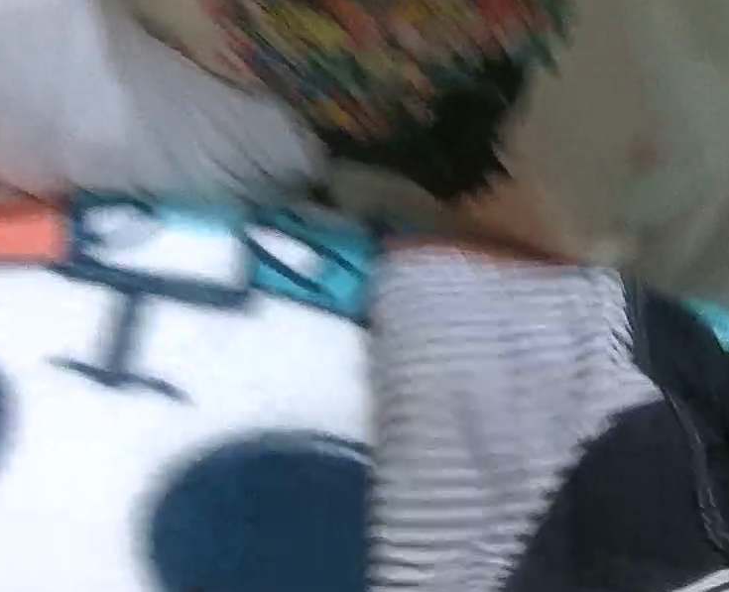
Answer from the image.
**What's the z-distance of pixel (52,28) from the camera?**
9.0 inches

**From where this photo was taken, how far away is pixel (63,404)?**
7.6 inches

**Depth reading at pixel (389,336)?**
8.4 inches

**Find the distance between pixel (329,362) and the camera.**
9.1 inches

**Pixel (38,81) closer than pixel (560,465)? Answer yes or no.**
no

**dist pixel (63,404) to pixel (389,336)?**
4.6 inches

**Depth reading at pixel (133,446)?**
7.3 inches

**Quick check: how far is pixel (38,81) from pixel (52,28)?**
1.0 inches

